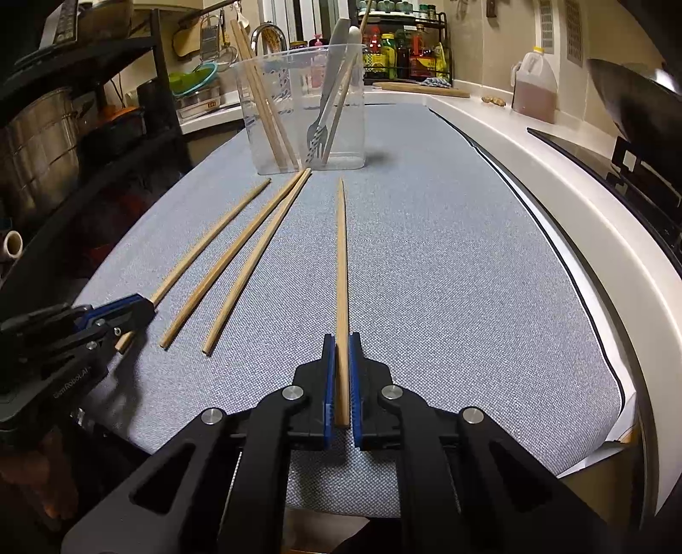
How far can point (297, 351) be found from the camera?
0.433ft

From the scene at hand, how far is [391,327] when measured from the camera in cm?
13.8

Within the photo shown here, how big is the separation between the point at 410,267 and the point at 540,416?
0.405 feet

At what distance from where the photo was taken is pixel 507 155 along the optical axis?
24.5 cm

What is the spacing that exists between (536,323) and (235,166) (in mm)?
411

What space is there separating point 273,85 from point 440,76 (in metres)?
1.000

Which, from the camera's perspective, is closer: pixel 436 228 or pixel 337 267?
pixel 337 267

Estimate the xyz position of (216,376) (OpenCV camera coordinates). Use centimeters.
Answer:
(-6.7, 5.2, 12.2)

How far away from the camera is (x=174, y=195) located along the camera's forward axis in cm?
30.8

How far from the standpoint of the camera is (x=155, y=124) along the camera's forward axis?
611mm

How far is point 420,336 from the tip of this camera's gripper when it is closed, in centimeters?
4.2

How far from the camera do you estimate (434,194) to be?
0.237 meters

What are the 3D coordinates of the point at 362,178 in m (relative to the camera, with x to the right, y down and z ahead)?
(0.024, -0.111, 0.272)

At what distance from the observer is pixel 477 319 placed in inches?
5.33

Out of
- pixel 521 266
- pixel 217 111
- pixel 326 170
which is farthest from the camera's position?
pixel 217 111

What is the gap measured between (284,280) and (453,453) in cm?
14.0

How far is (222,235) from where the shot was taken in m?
0.216

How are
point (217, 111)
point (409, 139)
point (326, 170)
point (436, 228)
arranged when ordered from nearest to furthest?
point (436, 228) → point (326, 170) → point (409, 139) → point (217, 111)

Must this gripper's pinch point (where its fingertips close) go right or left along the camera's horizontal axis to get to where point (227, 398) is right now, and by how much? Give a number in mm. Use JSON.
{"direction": "left", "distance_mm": 58}

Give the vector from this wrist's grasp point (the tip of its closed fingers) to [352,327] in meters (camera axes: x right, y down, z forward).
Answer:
(0.005, -0.010, 0.010)

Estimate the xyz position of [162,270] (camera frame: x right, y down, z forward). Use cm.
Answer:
(-15.5, -0.8, 18.9)

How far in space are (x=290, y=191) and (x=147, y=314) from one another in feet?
0.616

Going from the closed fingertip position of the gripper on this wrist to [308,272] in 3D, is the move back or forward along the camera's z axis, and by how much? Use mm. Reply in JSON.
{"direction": "forward", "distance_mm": 44}

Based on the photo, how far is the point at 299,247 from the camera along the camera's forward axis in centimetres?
19.3

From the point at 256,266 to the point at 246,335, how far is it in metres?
0.058

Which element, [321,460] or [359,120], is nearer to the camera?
[321,460]
